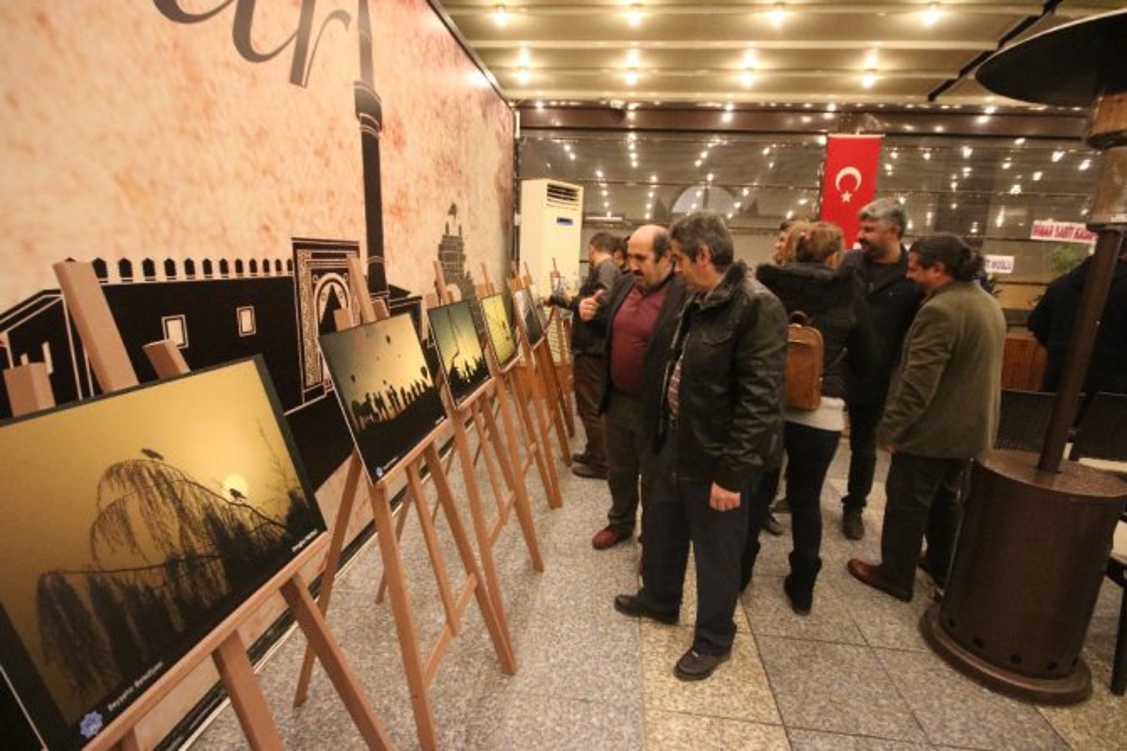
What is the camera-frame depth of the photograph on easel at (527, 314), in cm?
333.7
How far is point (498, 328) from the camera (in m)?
2.783
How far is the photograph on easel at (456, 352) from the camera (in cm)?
214.7
